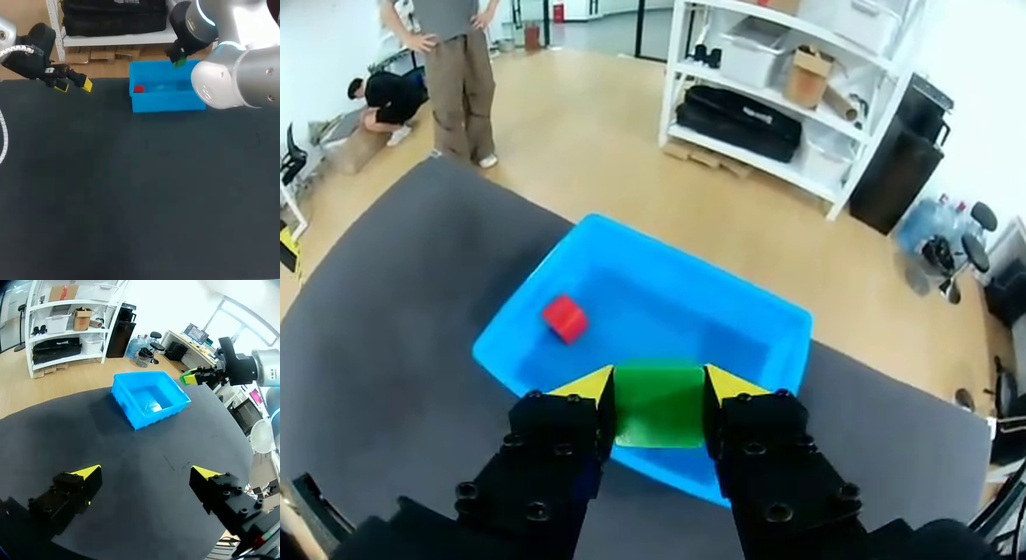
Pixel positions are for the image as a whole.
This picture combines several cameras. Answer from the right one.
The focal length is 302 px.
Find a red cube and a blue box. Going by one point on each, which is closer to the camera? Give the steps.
Red cube: pixel (567, 319), depth ≈ 25.0 cm
Blue box: pixel (700, 317), depth ≈ 29.8 cm
Comparison: 25.0 < 29.8
Closer: red cube
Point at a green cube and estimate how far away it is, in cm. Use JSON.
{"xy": [658, 404], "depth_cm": 10.3}
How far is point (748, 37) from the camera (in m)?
1.052
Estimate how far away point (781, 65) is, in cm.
114.4
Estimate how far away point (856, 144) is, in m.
1.381
